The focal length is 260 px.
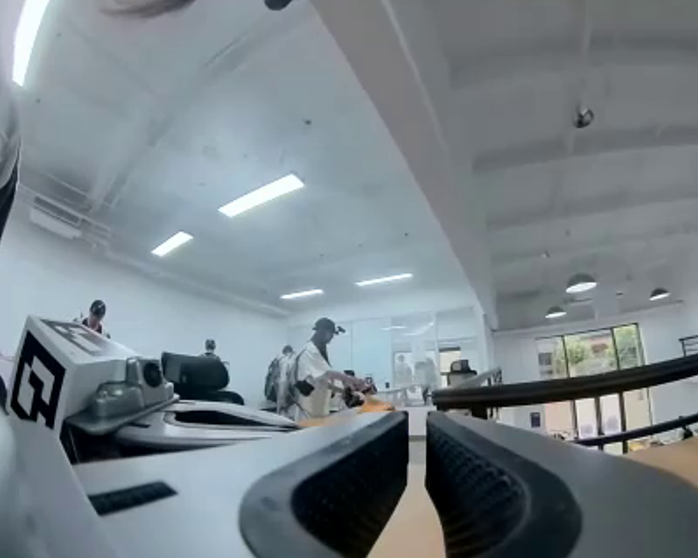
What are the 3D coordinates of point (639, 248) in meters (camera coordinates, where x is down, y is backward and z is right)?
(-0.791, -3.851, 6.699)

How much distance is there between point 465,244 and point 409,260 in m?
3.847

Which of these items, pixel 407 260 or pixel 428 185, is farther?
pixel 407 260

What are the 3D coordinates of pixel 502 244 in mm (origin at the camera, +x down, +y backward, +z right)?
(-768, -5031, 3270)

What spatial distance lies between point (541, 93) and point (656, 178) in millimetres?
3065

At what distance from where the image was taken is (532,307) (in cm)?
633.4

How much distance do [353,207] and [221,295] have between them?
4272 millimetres

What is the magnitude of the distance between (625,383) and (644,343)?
7744mm

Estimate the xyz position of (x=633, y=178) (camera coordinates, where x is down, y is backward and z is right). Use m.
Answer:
(-1.767, -2.600, 4.545)

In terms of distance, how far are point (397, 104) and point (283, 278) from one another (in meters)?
6.987

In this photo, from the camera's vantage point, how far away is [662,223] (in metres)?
3.103

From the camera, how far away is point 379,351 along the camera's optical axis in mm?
6224

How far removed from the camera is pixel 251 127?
9.854 ft

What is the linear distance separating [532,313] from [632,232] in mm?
3498

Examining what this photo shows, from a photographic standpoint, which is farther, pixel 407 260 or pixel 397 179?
pixel 407 260

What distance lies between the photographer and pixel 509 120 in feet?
8.194

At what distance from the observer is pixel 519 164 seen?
3.005 meters

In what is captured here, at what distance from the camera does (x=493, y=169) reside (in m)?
3.225

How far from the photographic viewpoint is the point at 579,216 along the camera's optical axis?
365.9cm

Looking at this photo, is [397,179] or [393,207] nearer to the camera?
[397,179]

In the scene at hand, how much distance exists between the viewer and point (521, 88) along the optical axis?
2067 millimetres

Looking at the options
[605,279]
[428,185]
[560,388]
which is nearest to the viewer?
[560,388]

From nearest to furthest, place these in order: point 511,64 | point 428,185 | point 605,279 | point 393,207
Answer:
point 428,185 < point 511,64 < point 393,207 < point 605,279
